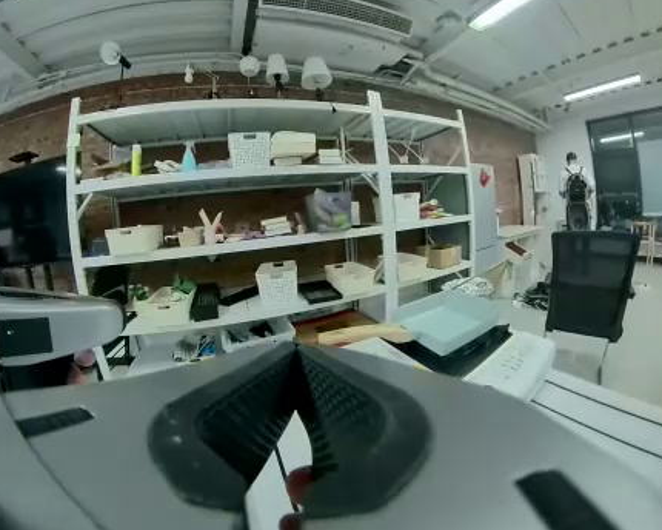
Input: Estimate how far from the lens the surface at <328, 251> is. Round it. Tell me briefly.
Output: The surface at <328, 251> is at a depth of 2.2 metres.
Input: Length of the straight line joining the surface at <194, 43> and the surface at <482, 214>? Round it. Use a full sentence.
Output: The surface at <482, 214> lies at a distance from the surface at <194, 43> of about 3.3 metres.
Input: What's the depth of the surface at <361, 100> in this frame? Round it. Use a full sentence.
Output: In this image, the depth of the surface at <361, 100> is roughly 2.1 metres.
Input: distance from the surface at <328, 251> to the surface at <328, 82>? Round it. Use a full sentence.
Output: The real-world distance between the surface at <328, 251> and the surface at <328, 82> is approximately 1.4 metres.
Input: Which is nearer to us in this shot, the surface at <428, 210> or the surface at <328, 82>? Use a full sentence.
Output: Of the surface at <428, 210> and the surface at <328, 82>, the lower depth value goes to the surface at <328, 82>.
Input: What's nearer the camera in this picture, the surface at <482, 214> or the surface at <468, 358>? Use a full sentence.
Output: When the surface at <482, 214> and the surface at <468, 358> are compared by distance to the camera, the closer is the surface at <468, 358>.
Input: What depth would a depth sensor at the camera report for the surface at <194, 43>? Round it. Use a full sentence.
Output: Looking through the camera, the surface at <194, 43> is about 1.4 metres away.
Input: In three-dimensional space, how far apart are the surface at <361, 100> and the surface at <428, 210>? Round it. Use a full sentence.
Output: In the real scene, the surface at <361, 100> and the surface at <428, 210> are separated by 1.4 metres, point to point.
